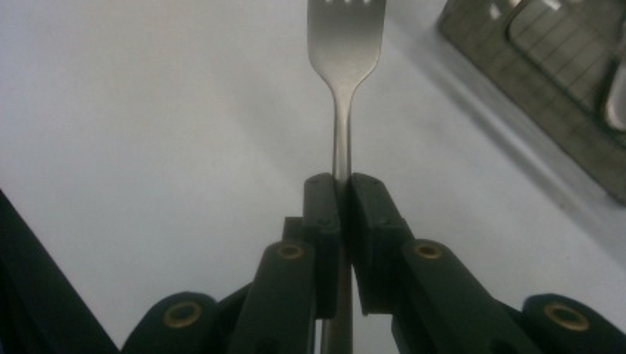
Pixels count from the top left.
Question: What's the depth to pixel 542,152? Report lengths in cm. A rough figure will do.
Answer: That's 18 cm.

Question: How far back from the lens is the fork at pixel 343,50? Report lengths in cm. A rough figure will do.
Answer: It's about 10 cm away.

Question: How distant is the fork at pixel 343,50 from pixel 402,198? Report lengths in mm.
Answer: My estimate is 97 mm.

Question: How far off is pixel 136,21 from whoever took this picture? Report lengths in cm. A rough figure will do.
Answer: It's roughly 20 cm from the lens.

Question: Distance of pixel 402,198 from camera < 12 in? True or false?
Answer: true

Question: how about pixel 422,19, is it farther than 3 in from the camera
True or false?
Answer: true

